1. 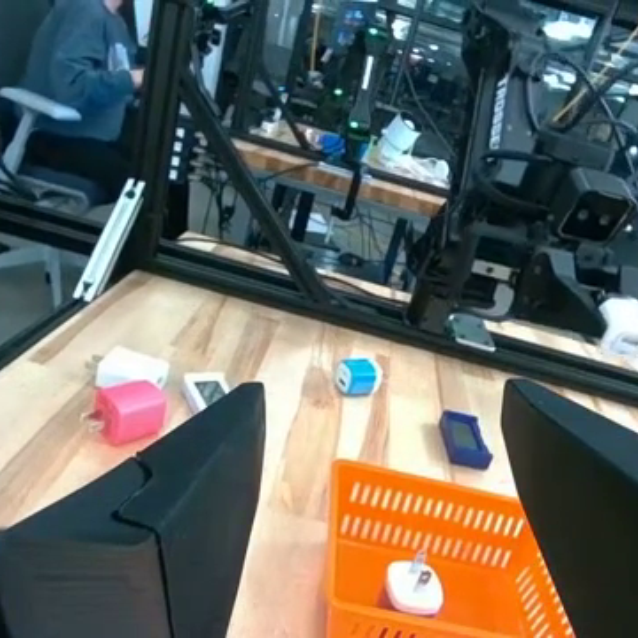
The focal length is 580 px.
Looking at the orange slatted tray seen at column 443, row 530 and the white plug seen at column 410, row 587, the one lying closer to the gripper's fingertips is the white plug.
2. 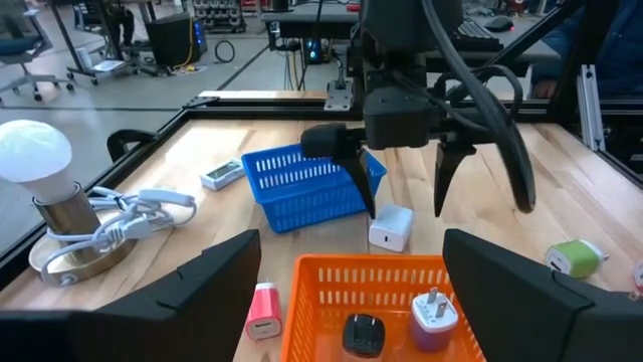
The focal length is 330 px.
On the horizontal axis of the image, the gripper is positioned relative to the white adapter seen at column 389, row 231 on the left.
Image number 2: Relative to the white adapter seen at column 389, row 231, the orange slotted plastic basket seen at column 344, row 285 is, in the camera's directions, 5.0 cm left, 3.4 cm down and 6.9 cm back.
